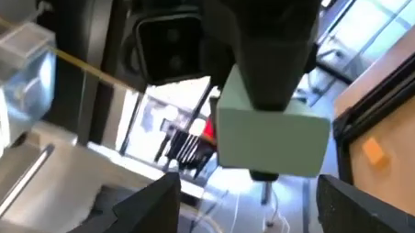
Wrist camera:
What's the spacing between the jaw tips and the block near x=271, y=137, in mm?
21 millimeters

